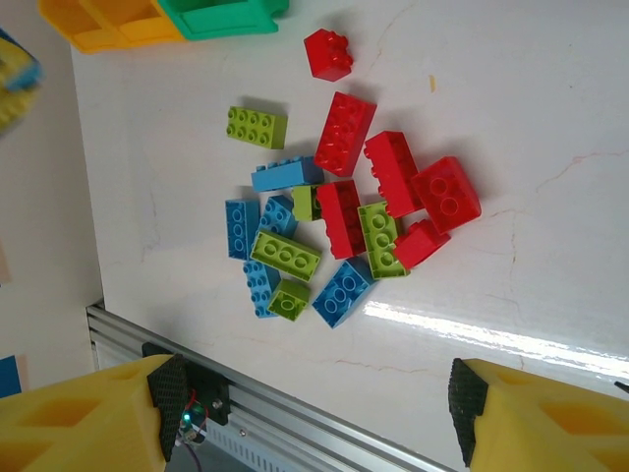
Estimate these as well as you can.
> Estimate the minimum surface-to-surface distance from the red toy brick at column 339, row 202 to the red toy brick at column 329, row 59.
8 centimeters
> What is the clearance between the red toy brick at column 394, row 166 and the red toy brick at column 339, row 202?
3 centimeters
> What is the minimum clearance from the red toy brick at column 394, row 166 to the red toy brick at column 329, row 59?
6 centimeters
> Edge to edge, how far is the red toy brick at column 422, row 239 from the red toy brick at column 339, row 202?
4 centimeters
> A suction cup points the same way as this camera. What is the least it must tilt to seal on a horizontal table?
39°
